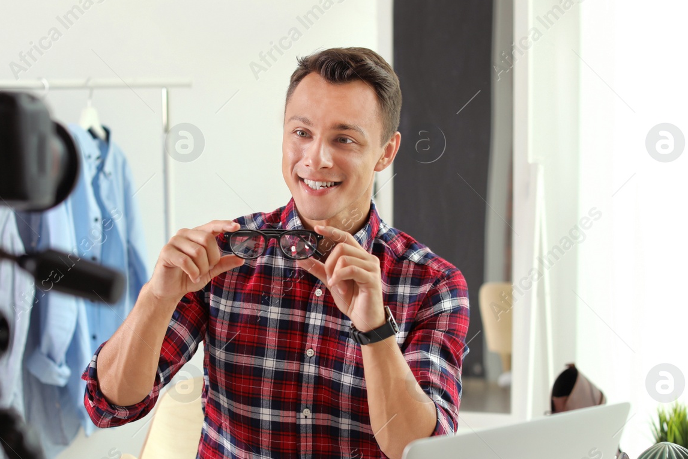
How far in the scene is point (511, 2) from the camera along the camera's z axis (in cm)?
271

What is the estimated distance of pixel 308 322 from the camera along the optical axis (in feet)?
5.00

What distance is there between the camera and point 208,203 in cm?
284

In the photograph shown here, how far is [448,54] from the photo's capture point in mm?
2751

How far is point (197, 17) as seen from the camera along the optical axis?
9.22ft

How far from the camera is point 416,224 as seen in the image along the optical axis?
9.19 feet

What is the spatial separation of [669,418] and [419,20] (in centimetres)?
178

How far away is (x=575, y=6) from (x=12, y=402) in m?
2.22

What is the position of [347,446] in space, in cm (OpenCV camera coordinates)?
(1, 43, 147)

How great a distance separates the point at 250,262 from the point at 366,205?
0.34 metres

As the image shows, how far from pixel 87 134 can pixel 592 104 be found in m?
1.64

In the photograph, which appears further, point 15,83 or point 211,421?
point 15,83

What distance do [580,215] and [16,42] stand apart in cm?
206

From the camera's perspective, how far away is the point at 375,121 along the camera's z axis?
1578 millimetres

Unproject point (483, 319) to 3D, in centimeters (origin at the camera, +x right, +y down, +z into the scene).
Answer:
(51, 33, 278)

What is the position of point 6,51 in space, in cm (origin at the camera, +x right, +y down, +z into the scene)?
(-119, -63, 262)

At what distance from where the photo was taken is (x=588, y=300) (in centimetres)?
254

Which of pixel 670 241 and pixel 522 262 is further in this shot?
pixel 522 262

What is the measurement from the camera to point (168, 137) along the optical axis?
8.77ft

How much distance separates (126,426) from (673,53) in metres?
2.11

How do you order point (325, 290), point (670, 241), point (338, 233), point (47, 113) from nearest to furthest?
point (47, 113) < point (338, 233) < point (325, 290) < point (670, 241)

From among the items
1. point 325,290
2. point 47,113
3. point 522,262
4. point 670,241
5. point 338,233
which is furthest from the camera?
point 522,262

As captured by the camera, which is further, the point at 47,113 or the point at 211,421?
the point at 211,421
